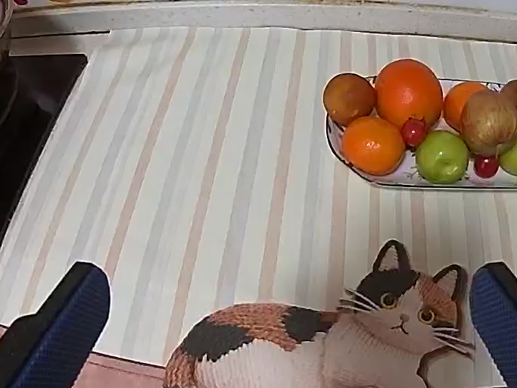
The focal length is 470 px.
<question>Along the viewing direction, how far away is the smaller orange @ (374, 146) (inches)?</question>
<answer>roughly 17.9 in</answer>
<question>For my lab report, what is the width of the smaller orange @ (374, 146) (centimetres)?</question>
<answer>roughly 6.5 cm</answer>
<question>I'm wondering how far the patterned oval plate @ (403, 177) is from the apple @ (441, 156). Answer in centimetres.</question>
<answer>roughly 5.6 cm</answer>
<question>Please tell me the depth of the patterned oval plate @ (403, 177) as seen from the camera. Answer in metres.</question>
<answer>roughly 0.484 m</answer>
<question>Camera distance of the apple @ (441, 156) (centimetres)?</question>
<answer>roughly 44.3 cm</answer>
